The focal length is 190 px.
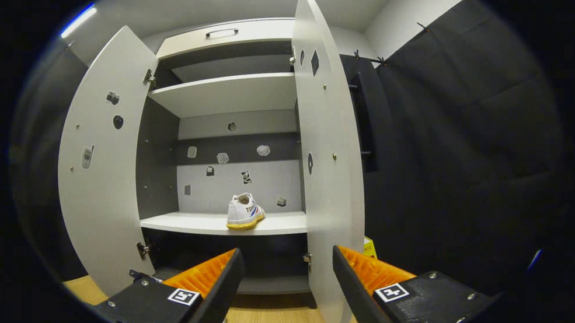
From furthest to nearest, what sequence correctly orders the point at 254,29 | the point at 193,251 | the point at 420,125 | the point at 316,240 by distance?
the point at 420,125 > the point at 193,251 > the point at 254,29 > the point at 316,240

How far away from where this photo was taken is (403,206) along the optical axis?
85.6cm

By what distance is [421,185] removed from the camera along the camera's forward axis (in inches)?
30.43

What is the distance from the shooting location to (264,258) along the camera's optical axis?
2.006 feet

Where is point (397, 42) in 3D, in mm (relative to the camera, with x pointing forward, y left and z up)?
(1139, -1006, 1221)

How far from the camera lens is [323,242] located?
0.872ft

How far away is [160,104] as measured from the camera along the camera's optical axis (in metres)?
0.55

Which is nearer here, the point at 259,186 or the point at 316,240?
the point at 316,240

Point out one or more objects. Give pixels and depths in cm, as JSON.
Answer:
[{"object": "shelf", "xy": [219, 223], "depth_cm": 48.8}]

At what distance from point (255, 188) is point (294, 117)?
1.199 feet

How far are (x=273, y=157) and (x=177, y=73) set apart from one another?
582mm

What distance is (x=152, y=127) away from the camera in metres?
0.52

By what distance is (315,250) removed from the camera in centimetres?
31.9

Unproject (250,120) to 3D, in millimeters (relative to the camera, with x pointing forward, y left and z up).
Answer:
(755, 154, 193)

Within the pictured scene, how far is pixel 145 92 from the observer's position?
0.43 meters

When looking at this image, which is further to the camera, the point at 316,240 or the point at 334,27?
the point at 334,27

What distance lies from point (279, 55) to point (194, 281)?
72.5 cm

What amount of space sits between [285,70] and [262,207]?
25.19 inches
